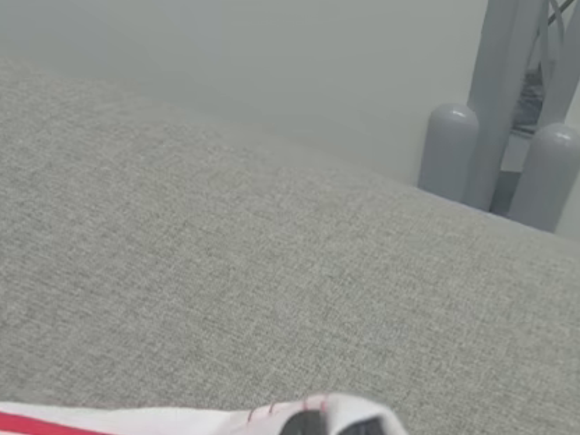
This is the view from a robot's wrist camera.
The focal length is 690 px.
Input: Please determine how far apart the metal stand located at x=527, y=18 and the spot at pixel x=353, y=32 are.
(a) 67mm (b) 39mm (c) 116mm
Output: c
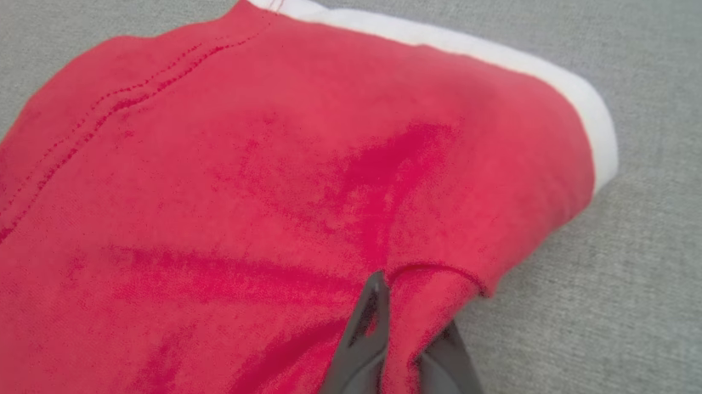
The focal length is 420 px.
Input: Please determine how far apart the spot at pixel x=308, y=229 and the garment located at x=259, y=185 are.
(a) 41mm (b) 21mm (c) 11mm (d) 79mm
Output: b
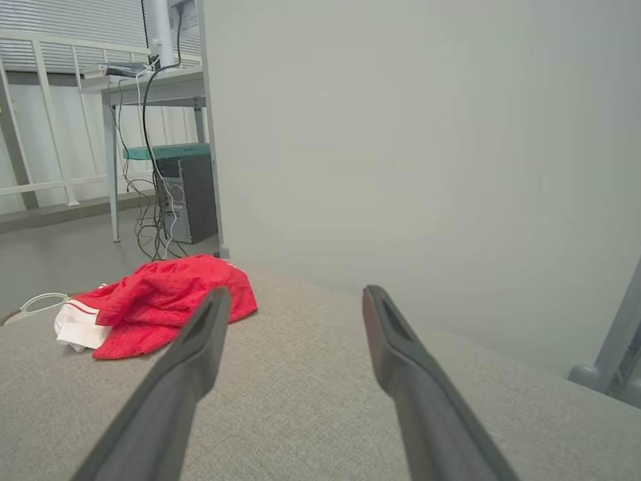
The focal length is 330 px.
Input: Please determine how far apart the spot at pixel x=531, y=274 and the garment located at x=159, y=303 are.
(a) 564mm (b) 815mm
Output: a
